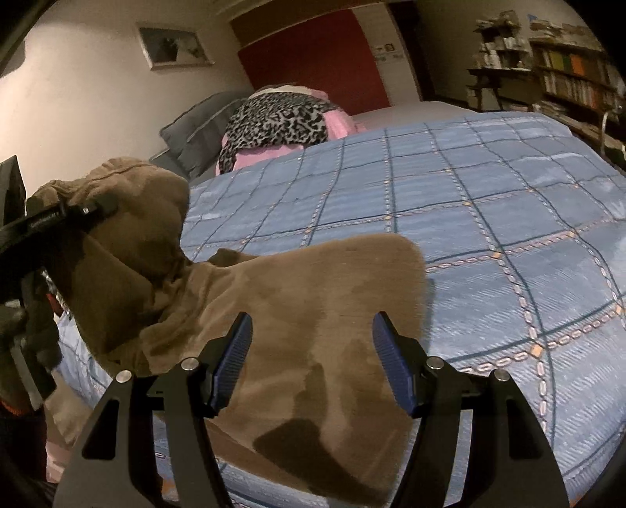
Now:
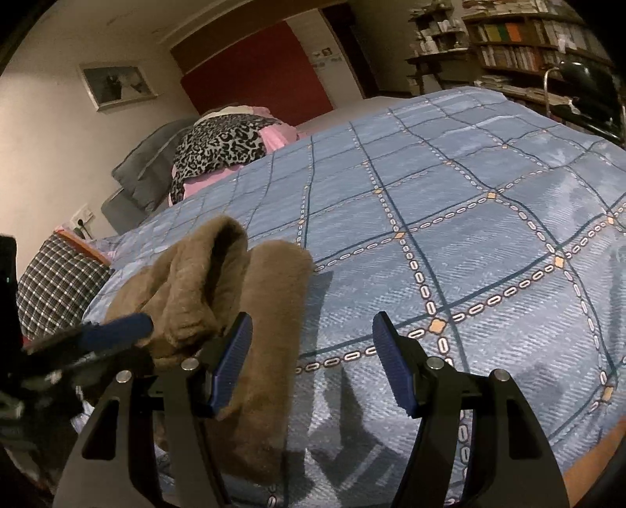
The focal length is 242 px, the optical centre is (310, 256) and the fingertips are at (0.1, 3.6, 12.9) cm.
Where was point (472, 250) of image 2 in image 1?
[561, 284]
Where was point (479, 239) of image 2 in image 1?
[565, 275]
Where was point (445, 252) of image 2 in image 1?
[540, 282]
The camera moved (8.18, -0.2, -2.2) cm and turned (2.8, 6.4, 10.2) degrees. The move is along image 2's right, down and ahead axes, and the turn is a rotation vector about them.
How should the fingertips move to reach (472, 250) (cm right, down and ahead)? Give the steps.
Match in image 1: (561, 284)
Lens distortion: too large to triangulate
Depth ≈ 18.6 cm
Right of the camera ≈ 14.9 cm
Down from the camera ≈ -0.6 cm
Offset = (right, down, depth) − fingertips = (14.9, -0.6, 18.6) − (0.1, 3.6, 12.9) = (14.8, -4.2, 5.7) cm
Would closing now pinch that exact spot? no
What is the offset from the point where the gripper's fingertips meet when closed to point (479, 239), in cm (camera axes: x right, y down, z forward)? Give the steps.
Match in image 1: (565, 275)
Lens distortion: too large to triangulate
Depth ≈ 19.0 cm
Right of the camera ≈ 16.2 cm
Down from the camera ≈ -1.7 cm
Offset = (right, down, depth) − fingertips = (16.2, -1.7, 19.0) − (0.1, 3.6, 12.9) = (16.1, -5.3, 6.1) cm
Would closing now pinch that exact spot? no
